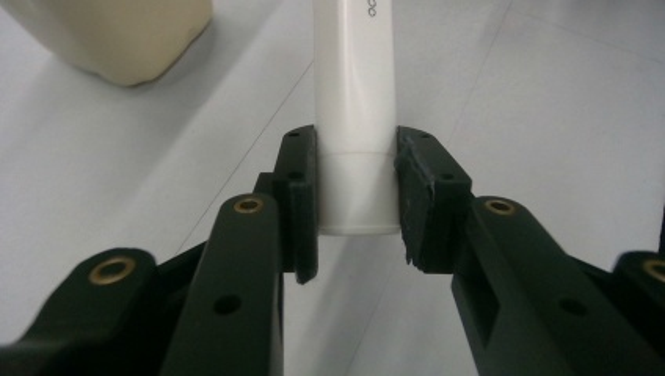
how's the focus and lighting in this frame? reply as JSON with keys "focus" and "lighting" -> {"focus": "slightly soft", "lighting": "dim indoor light with soft shadows"}
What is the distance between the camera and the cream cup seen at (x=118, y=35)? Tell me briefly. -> About 0.156 m from the camera.
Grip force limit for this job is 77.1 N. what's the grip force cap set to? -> 77.1 N
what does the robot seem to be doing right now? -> gripping a white cylindrical object
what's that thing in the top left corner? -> It's the lower part of a cream-coloured, rounded object, possibly a cup or other container.
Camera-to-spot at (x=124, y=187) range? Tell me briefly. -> It's roughly 0.170 m from the lens.
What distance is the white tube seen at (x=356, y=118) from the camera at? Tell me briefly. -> The white tube seen at (x=356, y=118) sits about 0.097 m away.
